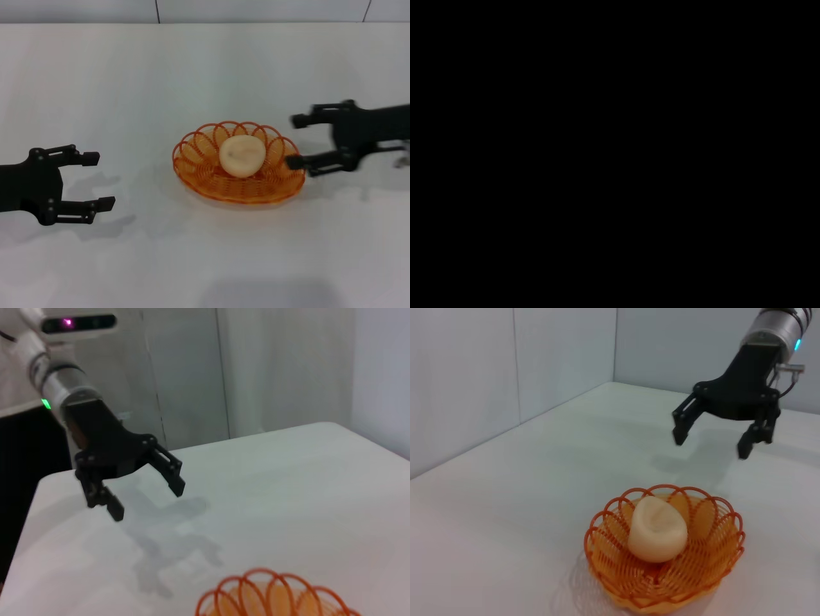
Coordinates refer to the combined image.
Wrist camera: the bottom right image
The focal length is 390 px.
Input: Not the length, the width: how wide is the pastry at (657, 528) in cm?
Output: approximately 5.3 centimetres
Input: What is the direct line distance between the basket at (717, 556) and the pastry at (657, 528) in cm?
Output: approximately 5.8 centimetres
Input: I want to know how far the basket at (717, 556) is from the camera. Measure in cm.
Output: approximately 34.6 centimetres
